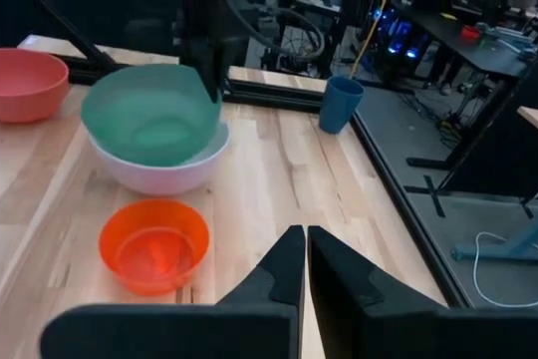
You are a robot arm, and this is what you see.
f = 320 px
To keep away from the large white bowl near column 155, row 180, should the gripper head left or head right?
right

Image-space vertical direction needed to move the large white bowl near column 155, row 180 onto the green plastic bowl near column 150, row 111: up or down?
up

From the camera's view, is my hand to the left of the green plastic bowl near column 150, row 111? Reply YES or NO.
NO

